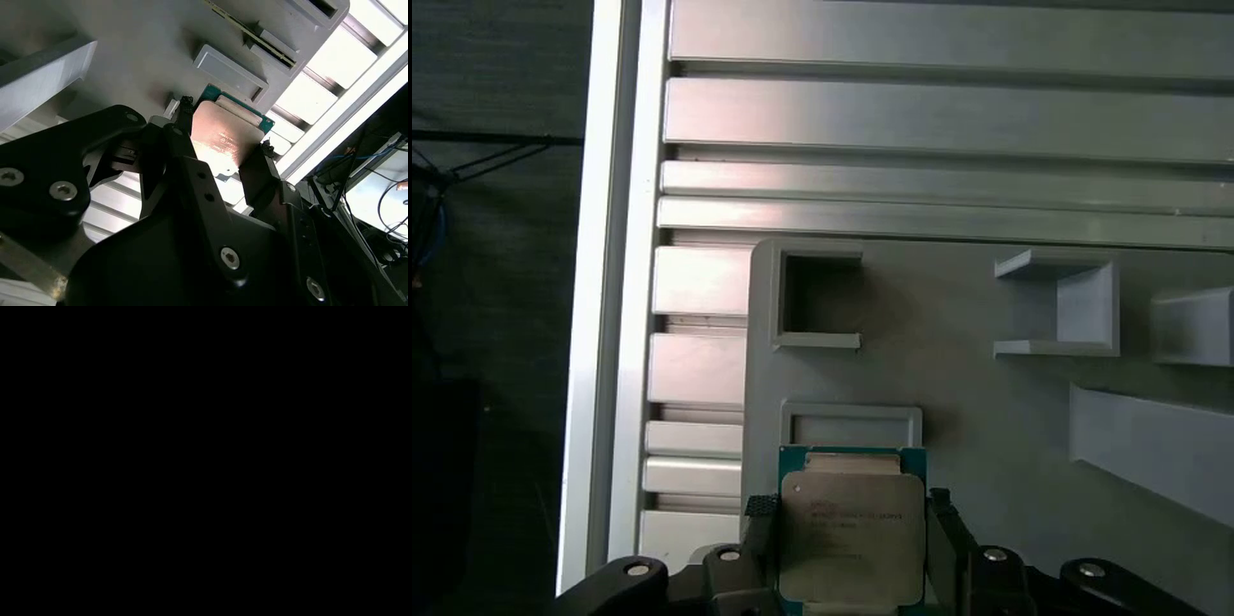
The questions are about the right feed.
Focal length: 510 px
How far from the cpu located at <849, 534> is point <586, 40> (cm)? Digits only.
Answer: 132.4
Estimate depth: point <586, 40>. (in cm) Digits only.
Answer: 114.5
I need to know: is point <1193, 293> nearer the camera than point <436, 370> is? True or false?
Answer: True
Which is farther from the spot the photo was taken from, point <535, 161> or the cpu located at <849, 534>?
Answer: point <535, 161>
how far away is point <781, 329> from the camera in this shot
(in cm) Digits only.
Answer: 18.7
